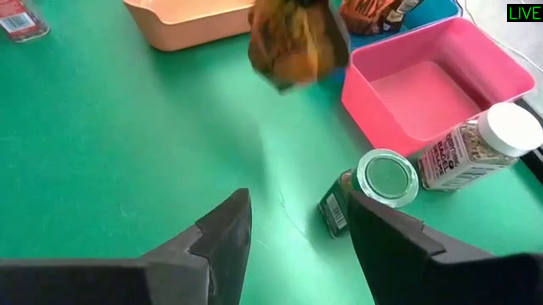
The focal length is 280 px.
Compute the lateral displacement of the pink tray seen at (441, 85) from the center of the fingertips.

right 8.5 inches

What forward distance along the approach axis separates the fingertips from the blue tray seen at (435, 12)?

12.8 inches

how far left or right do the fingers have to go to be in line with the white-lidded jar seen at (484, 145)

right 6.5 inches

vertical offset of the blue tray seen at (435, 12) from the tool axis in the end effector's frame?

up 4.1 inches

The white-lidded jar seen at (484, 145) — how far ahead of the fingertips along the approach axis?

4.9 inches

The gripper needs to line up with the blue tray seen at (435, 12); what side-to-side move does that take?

right 8.1 inches

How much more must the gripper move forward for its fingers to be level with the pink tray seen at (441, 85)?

11.5 inches

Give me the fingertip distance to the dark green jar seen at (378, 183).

3.9 inches

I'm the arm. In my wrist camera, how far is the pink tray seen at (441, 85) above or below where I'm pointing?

up 0.4 inches

